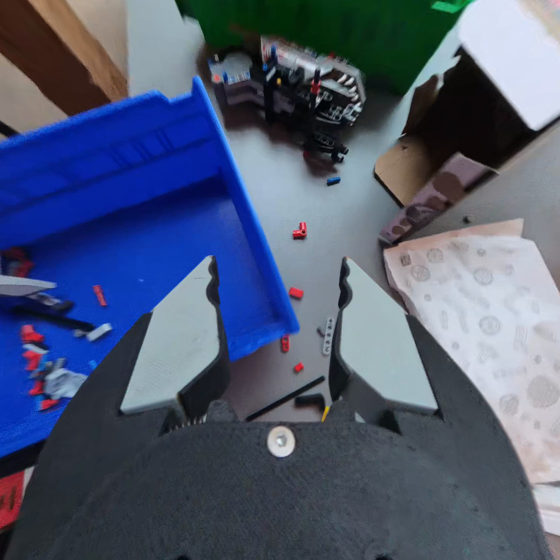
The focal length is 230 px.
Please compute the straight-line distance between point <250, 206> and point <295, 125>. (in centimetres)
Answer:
17.2 cm
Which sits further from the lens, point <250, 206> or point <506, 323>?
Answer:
Point <506, 323>
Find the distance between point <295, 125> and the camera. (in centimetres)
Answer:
27.4 cm
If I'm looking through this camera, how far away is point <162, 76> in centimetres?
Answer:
30.0 cm
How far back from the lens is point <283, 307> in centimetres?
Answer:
17.3 cm
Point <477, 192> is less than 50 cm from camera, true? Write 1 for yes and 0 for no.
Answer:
1
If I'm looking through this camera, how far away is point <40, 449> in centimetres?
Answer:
25.3 cm
